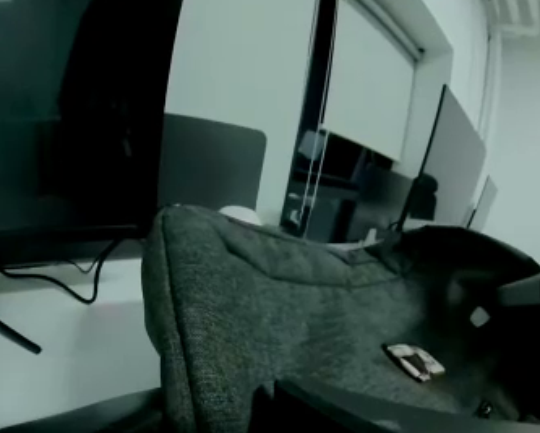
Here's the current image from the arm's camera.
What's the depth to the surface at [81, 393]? In camera coordinates, the surface at [81, 393] has a depth of 139 mm.
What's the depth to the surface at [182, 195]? In camera coordinates, the surface at [182, 195] has a depth of 404 mm.
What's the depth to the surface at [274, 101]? In camera coordinates, the surface at [274, 101] has a depth of 696 mm.
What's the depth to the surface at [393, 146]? In camera coordinates, the surface at [393, 146] has a depth of 1240 mm.
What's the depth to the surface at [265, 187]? In camera coordinates, the surface at [265, 187] has a depth of 758 mm.
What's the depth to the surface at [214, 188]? In camera coordinates, the surface at [214, 188] has a depth of 439 mm.
